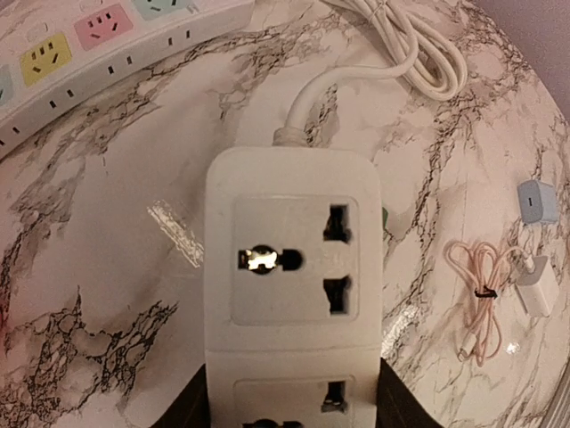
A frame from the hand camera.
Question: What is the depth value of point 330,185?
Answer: 7.9 centimeters.

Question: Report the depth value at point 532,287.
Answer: 20.1 centimeters.

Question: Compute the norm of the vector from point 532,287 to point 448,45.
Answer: 23.5 centimeters.

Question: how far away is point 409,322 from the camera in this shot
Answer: 18.4 centimeters.

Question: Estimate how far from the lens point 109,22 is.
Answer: 13.8 centimeters.

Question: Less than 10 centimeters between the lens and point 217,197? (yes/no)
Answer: Yes.

